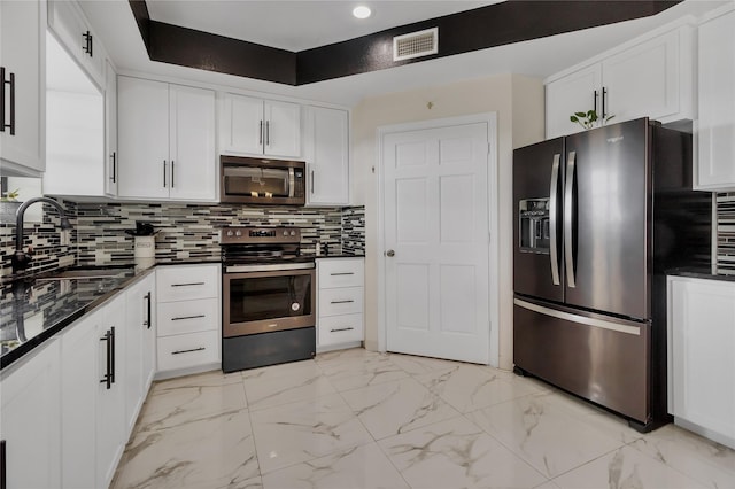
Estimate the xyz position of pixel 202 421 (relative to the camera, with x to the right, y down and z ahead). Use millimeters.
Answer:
(-968, 1042, 2229)

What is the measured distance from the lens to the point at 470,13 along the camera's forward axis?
8.35ft

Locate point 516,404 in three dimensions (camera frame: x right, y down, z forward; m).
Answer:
(0.95, 1.02, 2.42)

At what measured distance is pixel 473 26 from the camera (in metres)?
2.55

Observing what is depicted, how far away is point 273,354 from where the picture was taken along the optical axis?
3.14m

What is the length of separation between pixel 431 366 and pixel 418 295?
1.96 feet

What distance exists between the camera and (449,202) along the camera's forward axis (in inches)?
125

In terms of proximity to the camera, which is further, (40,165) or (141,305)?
(141,305)

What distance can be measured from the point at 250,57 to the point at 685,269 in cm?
324

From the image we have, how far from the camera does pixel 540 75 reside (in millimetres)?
2977

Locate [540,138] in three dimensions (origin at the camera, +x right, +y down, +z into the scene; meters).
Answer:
(1.39, -0.86, 3.06)

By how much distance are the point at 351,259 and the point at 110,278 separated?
6.31ft

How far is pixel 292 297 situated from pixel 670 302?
2.60 meters

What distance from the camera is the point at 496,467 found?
1.78 m

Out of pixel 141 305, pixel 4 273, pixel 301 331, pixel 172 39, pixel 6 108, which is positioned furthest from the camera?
pixel 301 331

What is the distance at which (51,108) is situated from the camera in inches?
91.9

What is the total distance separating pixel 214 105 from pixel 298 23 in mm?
965

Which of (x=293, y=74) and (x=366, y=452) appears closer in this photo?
(x=366, y=452)

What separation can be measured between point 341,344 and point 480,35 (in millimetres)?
2699

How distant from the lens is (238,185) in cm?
318

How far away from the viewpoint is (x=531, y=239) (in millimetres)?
2744

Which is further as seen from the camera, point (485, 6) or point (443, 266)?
point (443, 266)

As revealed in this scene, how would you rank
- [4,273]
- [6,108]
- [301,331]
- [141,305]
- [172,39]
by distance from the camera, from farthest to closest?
[301,331] → [172,39] → [141,305] → [4,273] → [6,108]
